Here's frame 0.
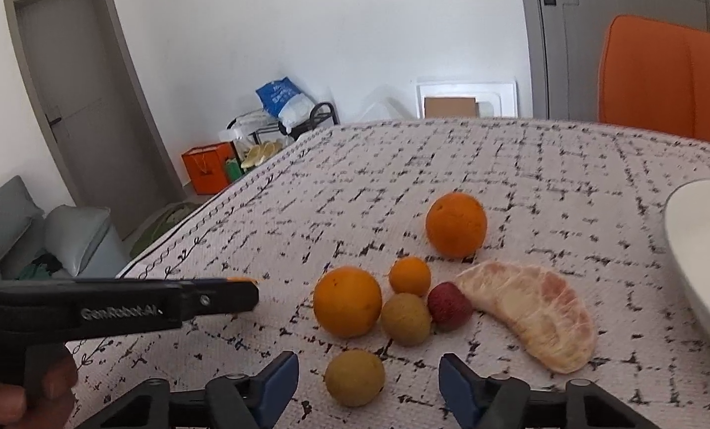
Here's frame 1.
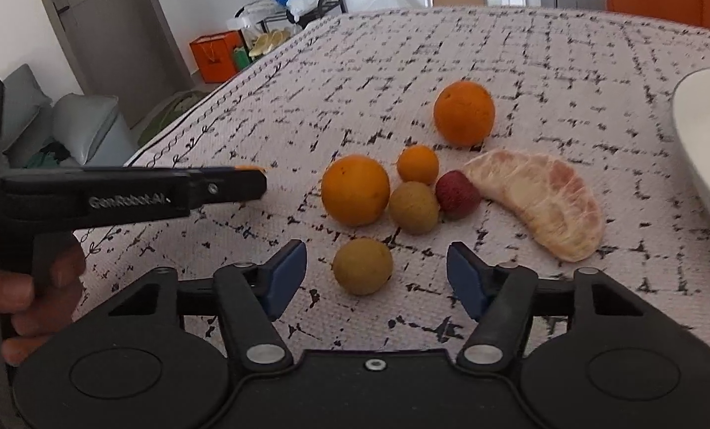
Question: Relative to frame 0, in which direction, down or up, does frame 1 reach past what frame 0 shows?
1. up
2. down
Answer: 2.

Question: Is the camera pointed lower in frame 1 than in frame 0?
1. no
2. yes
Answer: 2.

